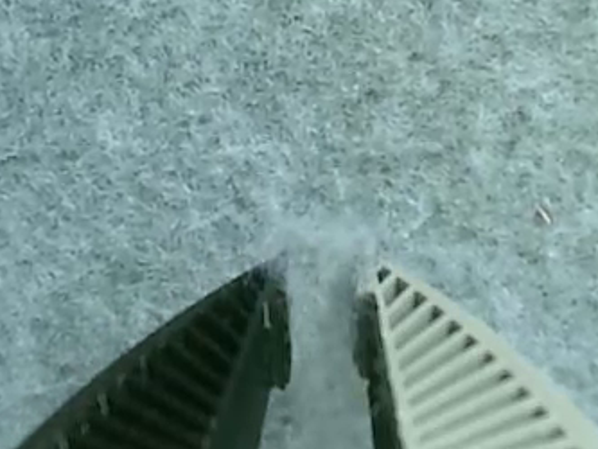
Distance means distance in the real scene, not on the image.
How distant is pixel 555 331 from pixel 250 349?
0.211ft

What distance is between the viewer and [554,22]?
5.87 inches

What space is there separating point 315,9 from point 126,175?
4.8 centimetres

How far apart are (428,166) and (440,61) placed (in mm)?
20

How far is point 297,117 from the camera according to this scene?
0.153 meters

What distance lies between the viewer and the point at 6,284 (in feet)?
0.528

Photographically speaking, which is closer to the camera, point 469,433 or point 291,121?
point 469,433

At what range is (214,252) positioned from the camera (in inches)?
6.14

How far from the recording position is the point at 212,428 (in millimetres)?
99

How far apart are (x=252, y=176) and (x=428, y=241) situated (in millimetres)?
35

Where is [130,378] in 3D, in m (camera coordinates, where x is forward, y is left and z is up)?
(0.106, 0.021, -0.019)

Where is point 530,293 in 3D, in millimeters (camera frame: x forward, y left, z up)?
(150, -43, -13)

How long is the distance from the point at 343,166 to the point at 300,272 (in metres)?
0.022

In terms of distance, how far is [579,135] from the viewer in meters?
0.149

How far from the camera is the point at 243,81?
6.07 inches

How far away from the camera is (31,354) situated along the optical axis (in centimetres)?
16.1

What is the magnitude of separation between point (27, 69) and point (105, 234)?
0.036 m

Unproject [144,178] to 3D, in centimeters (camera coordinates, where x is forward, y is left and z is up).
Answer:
(15.7, 3.0, 0.9)

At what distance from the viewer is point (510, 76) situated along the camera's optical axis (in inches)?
5.90

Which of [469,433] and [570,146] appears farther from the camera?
[570,146]
